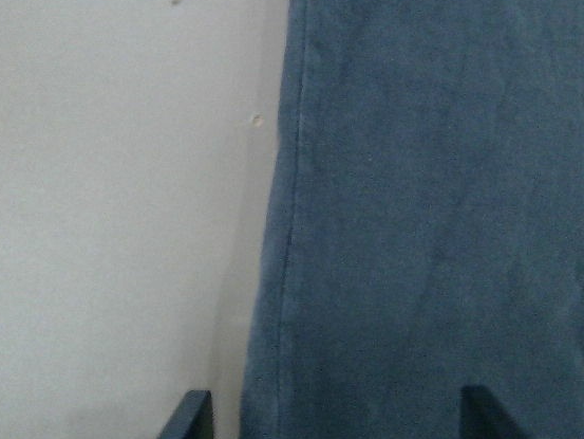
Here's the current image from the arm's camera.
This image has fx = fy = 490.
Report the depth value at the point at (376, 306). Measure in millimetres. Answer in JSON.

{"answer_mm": 156}

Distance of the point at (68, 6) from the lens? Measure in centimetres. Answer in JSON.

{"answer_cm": 15.1}

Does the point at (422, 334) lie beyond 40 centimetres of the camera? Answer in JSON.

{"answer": false}

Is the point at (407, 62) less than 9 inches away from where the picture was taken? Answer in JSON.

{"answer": true}

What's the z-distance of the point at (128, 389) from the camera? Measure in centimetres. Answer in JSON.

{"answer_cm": 13.5}

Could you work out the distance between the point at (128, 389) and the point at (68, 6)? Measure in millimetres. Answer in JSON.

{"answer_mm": 115}

